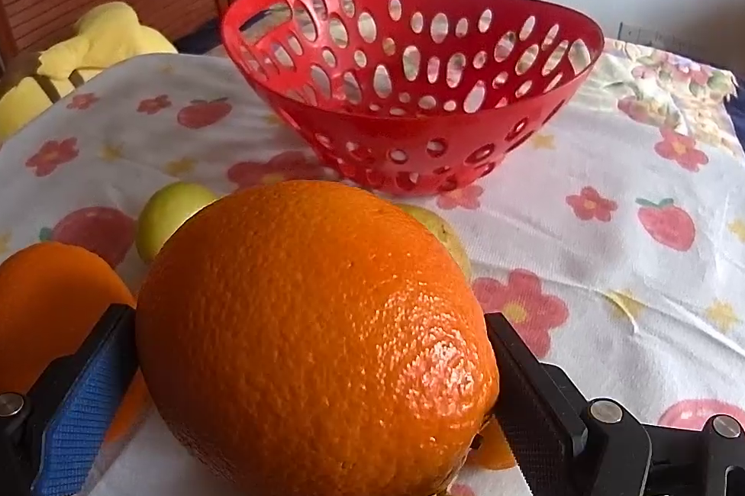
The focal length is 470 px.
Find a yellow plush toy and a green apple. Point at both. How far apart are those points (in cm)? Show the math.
Yellow plush toy: at (112, 33), depth ≈ 70.5 cm
Green apple: at (180, 199), depth ≈ 24.0 cm
Gap in the image plane ≈ 35.8 cm
Depth gap = 70.5 - 24.0 = 46.5 cm
Distance = √(gap in the image plane² + depth gap²) = √(35.8² + 46.5²) = 58.7 cm
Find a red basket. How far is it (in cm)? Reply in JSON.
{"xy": [414, 88], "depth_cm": 38.7}
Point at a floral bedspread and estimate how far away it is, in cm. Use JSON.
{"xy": [625, 240], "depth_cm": 24.1}
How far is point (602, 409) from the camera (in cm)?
6.7
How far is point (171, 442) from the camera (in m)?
0.178
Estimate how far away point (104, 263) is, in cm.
18.0
